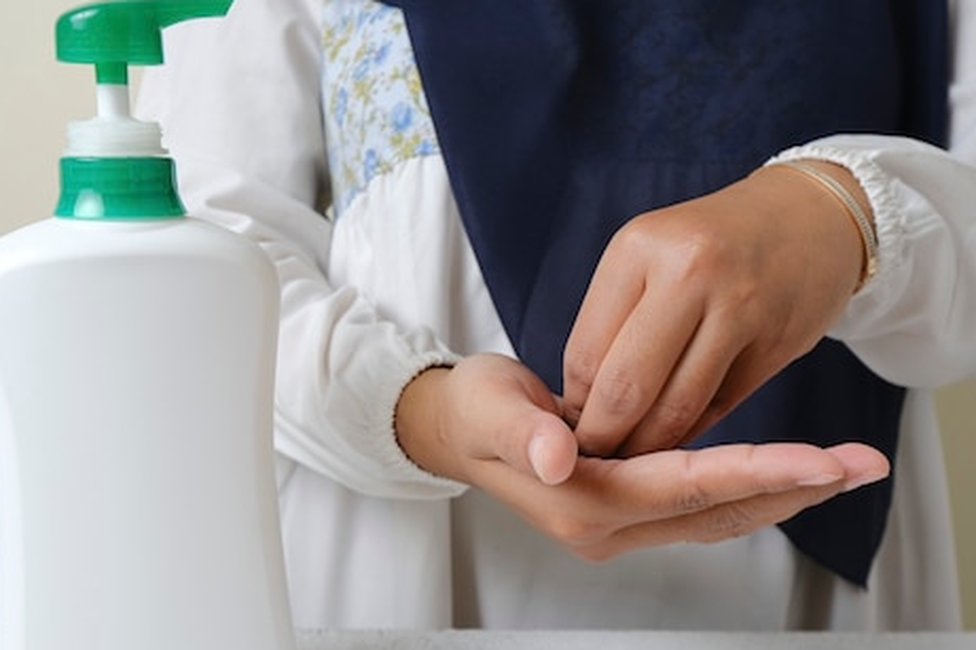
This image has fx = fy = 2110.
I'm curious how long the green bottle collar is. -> My estimate is 3.5 centimeters.
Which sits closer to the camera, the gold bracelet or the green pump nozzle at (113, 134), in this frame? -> The green pump nozzle is nearer the lens.
